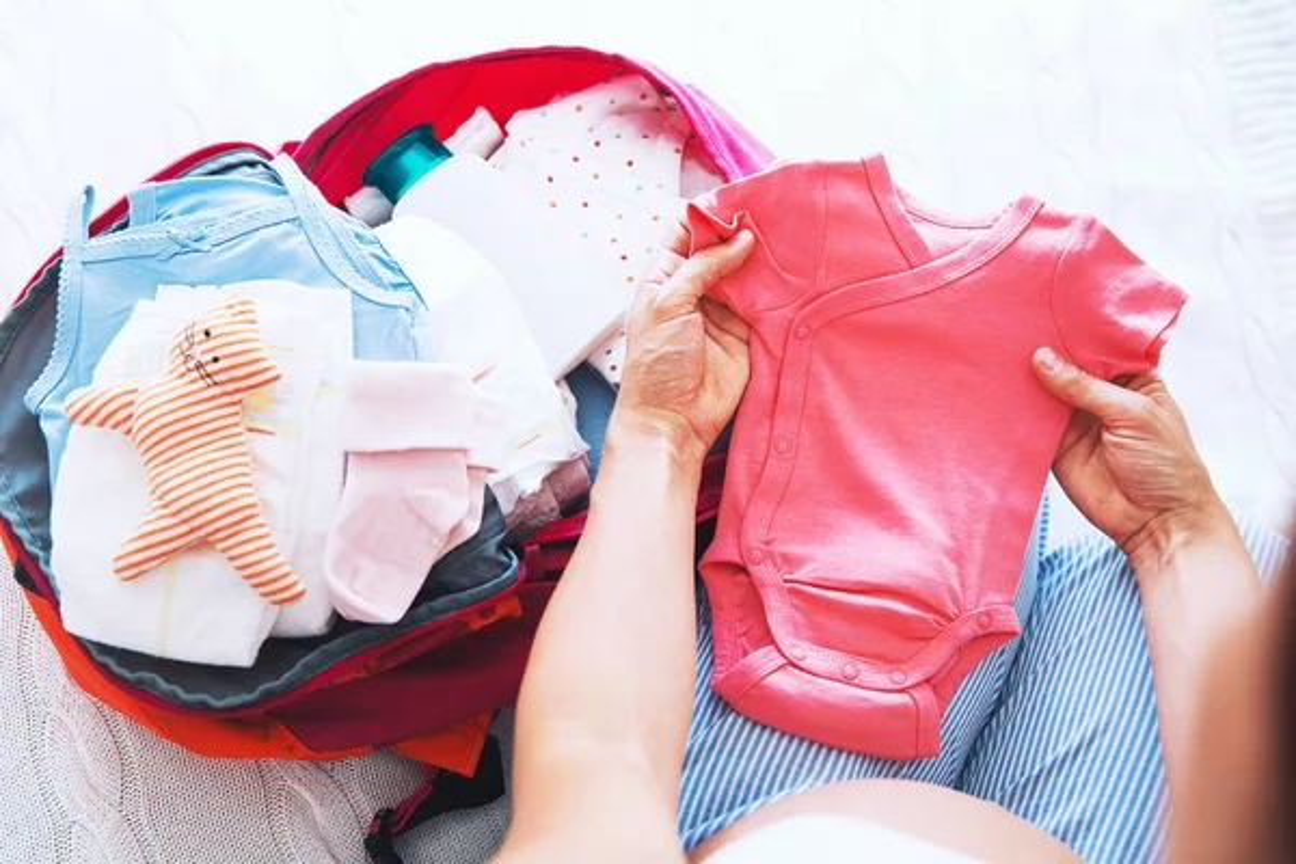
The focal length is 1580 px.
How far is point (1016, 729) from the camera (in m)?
1.07
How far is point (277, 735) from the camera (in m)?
1.04
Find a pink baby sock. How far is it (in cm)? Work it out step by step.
Location: (398, 484)
Edge pixels: (370, 621), (422, 363)
Span in the image = √((422 − 370)² + (621 − 363)²) = 263 px
Physical span ≈ 16.0 cm
Depth = focal length × physical span / span in the image = 1580 × 16.0 / 263 = 96.1 cm
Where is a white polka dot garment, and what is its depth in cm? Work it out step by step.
Location: (605, 178)
Edge pixels: (588, 89), (618, 383)
Span in the image = √((618 − 588)² + (383 − 89)²) = 296 px
Physical span ≈ 21.9 cm
Depth = focal length × physical span / span in the image = 1580 × 21.9 / 296 = 116.9 cm
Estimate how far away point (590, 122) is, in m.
1.18
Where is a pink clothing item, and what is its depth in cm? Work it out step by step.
Location: (895, 437)
Edge pixels: (817, 739), (951, 221)
Span in the image = √((951 − 817)² + (739 − 221)²) = 535 px
Physical span ≈ 36.0 cm
Depth = focal length × physical span / span in the image = 1580 × 36.0 / 535 = 106.3 cm
